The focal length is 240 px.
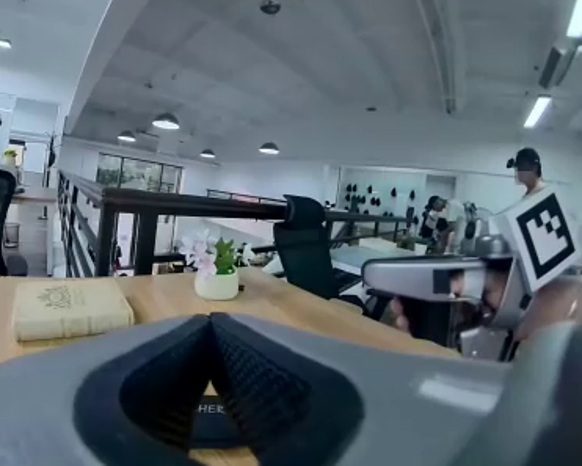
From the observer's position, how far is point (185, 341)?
81mm

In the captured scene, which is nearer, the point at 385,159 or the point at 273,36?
the point at 273,36

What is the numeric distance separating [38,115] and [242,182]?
5.17 m

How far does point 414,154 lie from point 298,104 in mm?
3090

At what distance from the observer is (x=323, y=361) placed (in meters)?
0.07

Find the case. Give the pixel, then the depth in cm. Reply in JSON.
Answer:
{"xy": [209, 415], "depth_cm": 28.3}

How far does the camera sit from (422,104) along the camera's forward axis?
5.11 meters

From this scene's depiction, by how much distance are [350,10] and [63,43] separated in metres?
4.84

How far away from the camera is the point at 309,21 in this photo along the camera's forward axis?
2.70 m

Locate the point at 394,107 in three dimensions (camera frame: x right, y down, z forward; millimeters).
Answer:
(2727, -2960, 5524)

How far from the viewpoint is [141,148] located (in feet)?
16.66

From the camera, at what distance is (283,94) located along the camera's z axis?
5.12 metres

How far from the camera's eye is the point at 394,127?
5.83 meters

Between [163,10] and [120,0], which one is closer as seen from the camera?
[120,0]

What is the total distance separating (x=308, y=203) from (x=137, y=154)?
19.311 ft

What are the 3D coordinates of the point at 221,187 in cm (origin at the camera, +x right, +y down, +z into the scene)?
(-188.2, -126.5, 630.7)

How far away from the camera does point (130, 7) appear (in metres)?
0.82
